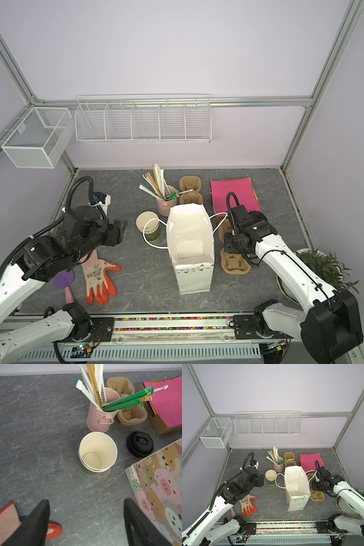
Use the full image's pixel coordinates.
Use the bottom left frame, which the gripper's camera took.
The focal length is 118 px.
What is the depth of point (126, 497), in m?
0.356
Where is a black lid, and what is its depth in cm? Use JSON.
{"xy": [140, 444], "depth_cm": 39.4}
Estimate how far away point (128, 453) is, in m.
0.415
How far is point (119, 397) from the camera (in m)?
0.361
